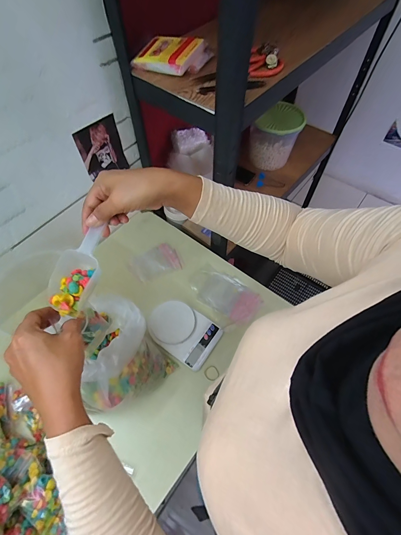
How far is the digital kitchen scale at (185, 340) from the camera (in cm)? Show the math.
Edges: (151, 311), (211, 351)
Physical size ≈ 19.0 cm
Apparent size = √((211 − 151)² + (351 − 311)²) = 72 px
Focal length ≈ 270 px
Depth = focal length × physical size / apparent size = 270 × 19.0 / 72 = 71.2 cm
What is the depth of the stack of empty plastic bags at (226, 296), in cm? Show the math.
Edges: (195, 272), (253, 319)
Physical size ≈ 21.3 cm
Apparent size = √((253 − 195)² + (319 − 272)²) = 75 px
Depth = focal length × physical size / apparent size = 270 × 21.3 / 75 = 76.7 cm
